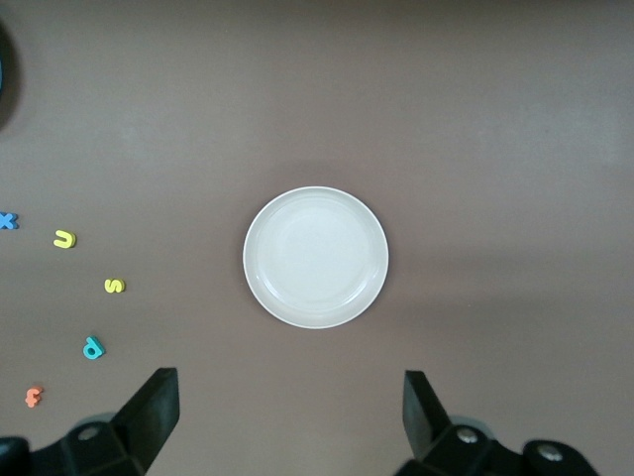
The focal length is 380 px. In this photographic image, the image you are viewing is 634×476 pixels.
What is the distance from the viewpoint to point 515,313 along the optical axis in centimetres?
56.1

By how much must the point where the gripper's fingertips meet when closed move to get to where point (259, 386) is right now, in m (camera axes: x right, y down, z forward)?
(-0.081, 0.162, 0.414)

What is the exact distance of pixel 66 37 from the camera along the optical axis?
0.506m

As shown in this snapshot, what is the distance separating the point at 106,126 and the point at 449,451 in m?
0.574

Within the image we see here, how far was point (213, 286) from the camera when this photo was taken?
556 mm

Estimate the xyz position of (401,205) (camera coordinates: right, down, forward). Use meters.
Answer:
(0.115, -0.047, 0.538)

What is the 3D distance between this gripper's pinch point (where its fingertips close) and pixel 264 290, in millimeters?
383

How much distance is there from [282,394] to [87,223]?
37.8 centimetres

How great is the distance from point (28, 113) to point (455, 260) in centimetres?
62.8

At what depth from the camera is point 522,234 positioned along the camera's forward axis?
1.785ft

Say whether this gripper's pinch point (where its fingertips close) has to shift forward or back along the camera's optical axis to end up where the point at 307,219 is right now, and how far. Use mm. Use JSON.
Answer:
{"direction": "forward", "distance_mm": 370}

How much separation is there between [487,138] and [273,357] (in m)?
0.437

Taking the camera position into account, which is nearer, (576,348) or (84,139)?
(84,139)

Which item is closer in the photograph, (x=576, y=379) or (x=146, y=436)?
(x=146, y=436)

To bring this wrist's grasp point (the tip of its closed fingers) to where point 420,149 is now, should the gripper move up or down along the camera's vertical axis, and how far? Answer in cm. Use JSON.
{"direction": "up", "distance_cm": 18.4}

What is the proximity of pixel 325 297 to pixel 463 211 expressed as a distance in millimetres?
229

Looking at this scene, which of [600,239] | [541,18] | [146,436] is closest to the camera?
[146,436]

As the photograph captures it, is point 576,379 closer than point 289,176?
No

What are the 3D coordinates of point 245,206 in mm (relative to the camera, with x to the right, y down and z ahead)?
(-104, -46, 539)

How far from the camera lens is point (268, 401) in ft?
1.908

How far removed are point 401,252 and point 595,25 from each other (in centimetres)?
39.3

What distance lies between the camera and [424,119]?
1.709 feet

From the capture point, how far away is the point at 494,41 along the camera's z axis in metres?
0.506

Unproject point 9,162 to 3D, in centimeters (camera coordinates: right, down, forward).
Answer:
(-43.2, -10.8, 52.9)

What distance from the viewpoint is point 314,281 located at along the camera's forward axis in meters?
0.546

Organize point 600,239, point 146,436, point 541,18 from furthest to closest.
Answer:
point 600,239
point 541,18
point 146,436

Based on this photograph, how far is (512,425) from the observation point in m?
0.586
